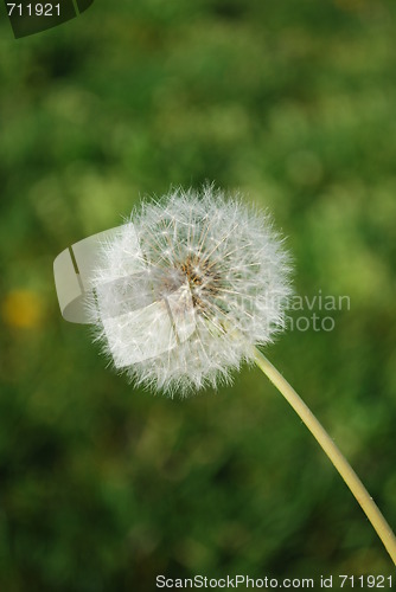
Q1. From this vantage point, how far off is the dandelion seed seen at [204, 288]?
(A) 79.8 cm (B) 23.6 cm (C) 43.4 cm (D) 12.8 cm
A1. (B) 23.6 cm

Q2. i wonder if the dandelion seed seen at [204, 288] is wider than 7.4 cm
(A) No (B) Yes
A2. (A) No

